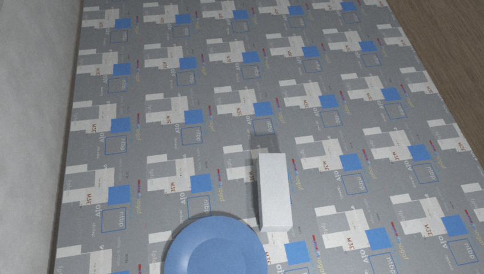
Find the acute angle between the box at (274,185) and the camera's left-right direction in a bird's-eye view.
about 88 degrees
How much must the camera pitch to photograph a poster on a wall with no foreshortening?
about 61 degrees
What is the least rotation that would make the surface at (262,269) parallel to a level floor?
about 12 degrees
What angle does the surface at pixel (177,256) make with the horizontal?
about 12 degrees
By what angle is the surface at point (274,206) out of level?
about 0 degrees
